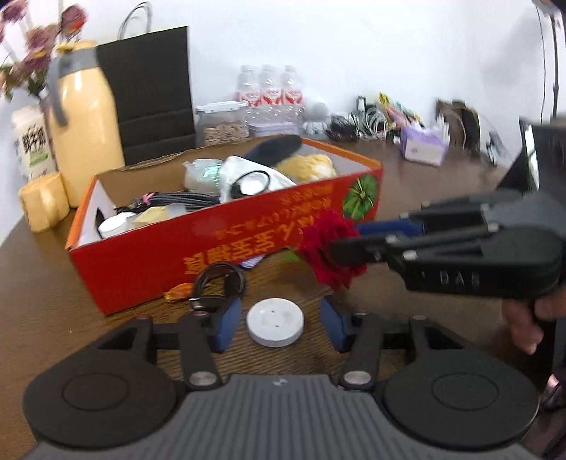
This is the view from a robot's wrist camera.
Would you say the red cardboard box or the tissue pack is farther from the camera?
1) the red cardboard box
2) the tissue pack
2

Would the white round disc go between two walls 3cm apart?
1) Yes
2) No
2

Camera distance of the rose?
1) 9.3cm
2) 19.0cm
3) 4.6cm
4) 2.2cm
2

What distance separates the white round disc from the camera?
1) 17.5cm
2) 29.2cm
1

